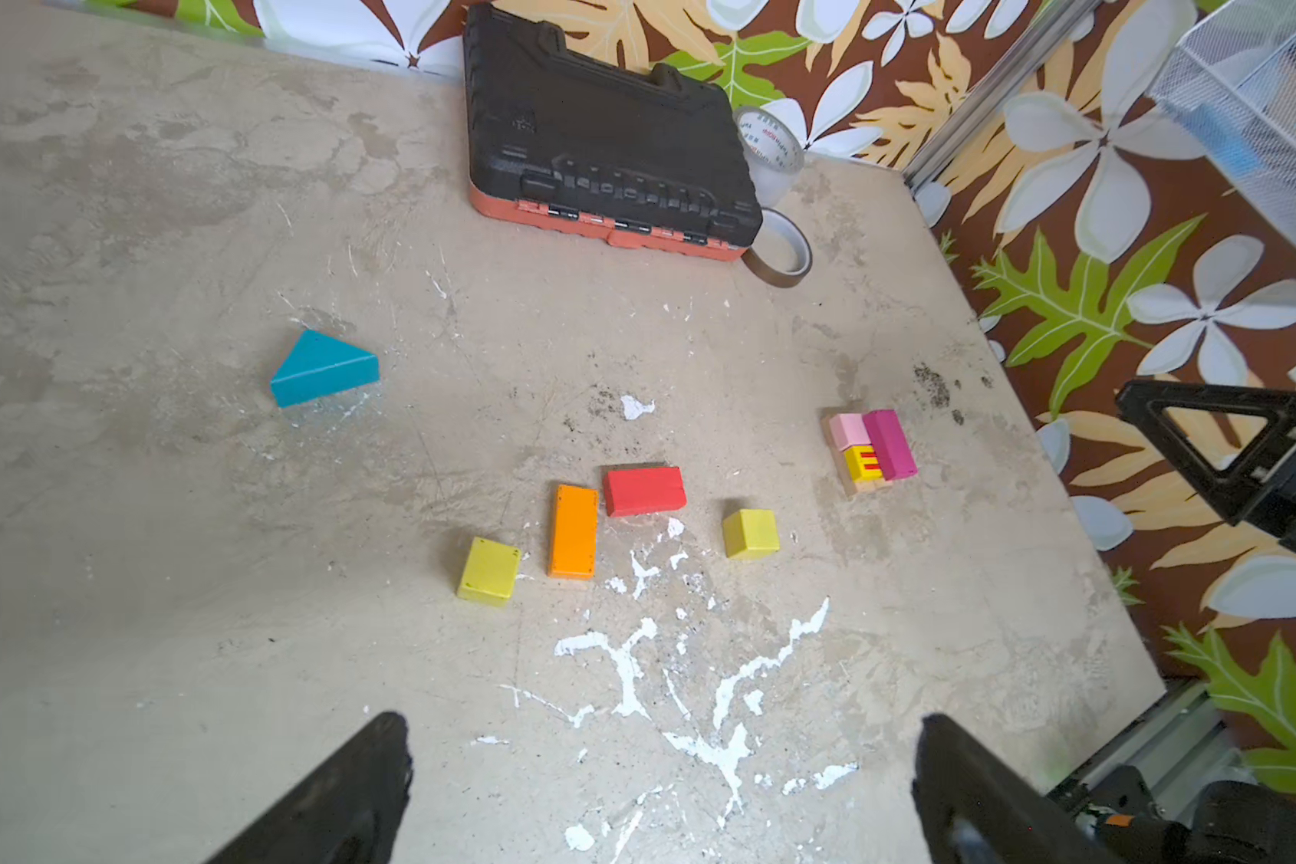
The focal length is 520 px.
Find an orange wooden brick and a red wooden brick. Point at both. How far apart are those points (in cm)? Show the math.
Orange wooden brick: at (574, 530), depth ~ 34.9 cm
Red wooden brick: at (643, 488), depth ~ 38.2 cm
Offset across the image ~ 5.2 cm
Depth offset = 38.2 - 34.9 = 3.3 cm
Distance = sqrt(offset across the image**2 + depth offset**2) = sqrt(5.2**2 + 3.3**2) = 6.2 cm
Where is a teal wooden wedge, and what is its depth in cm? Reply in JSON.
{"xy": [325, 369], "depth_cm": 31.1}
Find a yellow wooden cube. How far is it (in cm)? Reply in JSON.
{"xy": [490, 569], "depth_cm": 30.4}
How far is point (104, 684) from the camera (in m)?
0.244
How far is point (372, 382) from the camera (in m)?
0.345
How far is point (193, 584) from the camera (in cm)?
27.0
